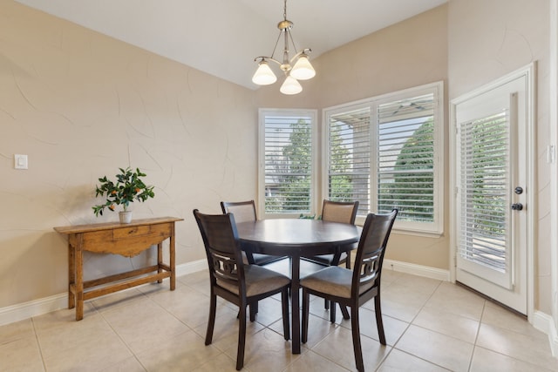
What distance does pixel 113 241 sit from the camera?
227cm

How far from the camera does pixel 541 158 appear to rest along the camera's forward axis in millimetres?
1959

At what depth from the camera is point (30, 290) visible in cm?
215

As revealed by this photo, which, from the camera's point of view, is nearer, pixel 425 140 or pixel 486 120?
pixel 486 120

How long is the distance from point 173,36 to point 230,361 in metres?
3.11

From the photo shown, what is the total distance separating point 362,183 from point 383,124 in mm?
841

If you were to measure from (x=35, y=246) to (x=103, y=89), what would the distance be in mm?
1560

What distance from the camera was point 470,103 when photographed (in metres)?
2.60

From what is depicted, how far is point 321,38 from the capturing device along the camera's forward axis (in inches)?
141

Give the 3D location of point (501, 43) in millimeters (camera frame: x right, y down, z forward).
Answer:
(2001, -1284, 2277)

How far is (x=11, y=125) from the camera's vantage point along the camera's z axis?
205 cm

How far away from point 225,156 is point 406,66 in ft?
8.65

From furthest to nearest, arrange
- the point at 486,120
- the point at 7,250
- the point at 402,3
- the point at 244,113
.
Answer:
the point at 244,113, the point at 402,3, the point at 486,120, the point at 7,250

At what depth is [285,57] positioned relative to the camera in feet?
6.67

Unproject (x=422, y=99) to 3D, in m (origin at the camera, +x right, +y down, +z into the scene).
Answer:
(1.74, -1.04, 3.07)

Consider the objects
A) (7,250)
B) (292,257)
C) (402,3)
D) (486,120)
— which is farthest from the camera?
(402,3)

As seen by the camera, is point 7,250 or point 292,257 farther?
point 7,250

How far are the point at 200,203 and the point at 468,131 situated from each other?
3179 millimetres

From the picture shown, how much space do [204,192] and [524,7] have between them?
3.62m

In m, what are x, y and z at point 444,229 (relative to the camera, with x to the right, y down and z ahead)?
(1.90, 0.50, 2.92)

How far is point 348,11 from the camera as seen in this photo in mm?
3039

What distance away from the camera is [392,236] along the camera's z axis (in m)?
3.30
